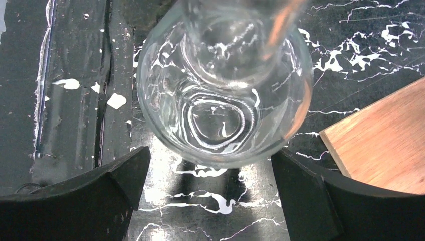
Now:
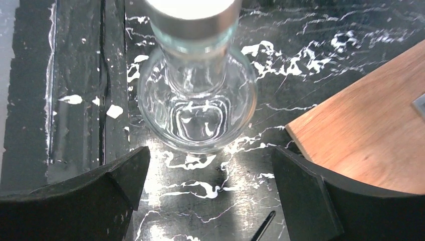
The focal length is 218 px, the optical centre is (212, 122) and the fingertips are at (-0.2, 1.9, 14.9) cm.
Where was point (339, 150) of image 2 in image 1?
[387, 167]
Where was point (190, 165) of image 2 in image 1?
[201, 172]
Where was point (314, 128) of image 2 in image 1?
[357, 138]
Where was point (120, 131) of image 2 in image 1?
[121, 125]
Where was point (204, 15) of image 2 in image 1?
out of view
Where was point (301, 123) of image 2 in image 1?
[341, 131]
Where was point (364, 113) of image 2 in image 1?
[421, 123]
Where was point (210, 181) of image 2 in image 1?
[224, 193]
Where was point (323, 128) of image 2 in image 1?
[368, 138]
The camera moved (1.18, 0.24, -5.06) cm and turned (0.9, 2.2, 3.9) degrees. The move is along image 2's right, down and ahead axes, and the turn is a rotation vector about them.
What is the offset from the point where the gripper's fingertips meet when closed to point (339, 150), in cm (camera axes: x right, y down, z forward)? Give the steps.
Same point in image 1: (387, 167)
Lens distortion: small
Without the rotation = (387, 167) rotated by (-0.9, -2.2, -3.9) degrees = (377, 158)
Shift in x = 377 - 339 = 38 px
Pixels from centre = 377 - 212 = 165 px
Depth = (focal length * move right - pixels from centre * move ahead) / shift = (218 * 1.18 - 165 * (-5.06)) / 38 = (257.24 - (-834.9)) / 38 = 1092.14 / 38 = 28.7 cm
Right of the camera = (x - centre x) * depth / focal length = (339 - 212) * 28.7 / 218 = 16.7 cm
Down from the camera = (y - centre y) * depth / focal length = (150 - 122) * 28.7 / 218 = 3.7 cm
Offset = (right, down, depth) - fingertips = (16.7, 3.7, 28.7) - (-0.2, 1.9, 14.9) = (16.9, 1.8, 13.8) cm
Between the fingers? no
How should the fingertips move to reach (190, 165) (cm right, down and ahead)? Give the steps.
Same point in image 1: (201, 172)
Lens distortion: small
Without the rotation = (201, 172) rotated by (-0.9, -2.2, -3.9) degrees = (196, 177)
Shift in y = 177 - 165 = 12 px
Pixels from centre = 177 - 122 = 55 px
Depth = (focal length * move down - pixels from centre * move ahead) / shift = (218 * 0.24 - 55 * (-5.06)) / 12 = (52.32 - (-278.3)) / 12 = 330.62 / 12 = 27.6 cm
Right of the camera = (x - centre x) * depth / focal length = (190 - 212) * 27.6 / 218 = -2.8 cm
Down from the camera = (y - centre y) * depth / focal length = (165 - 122) * 27.6 / 218 = 5.4 cm
Offset = (right, down, depth) - fingertips = (-2.8, 5.4, 27.6) - (-0.2, 1.9, 14.9) = (-2.6, 3.5, 12.7) cm
Between the fingers? no
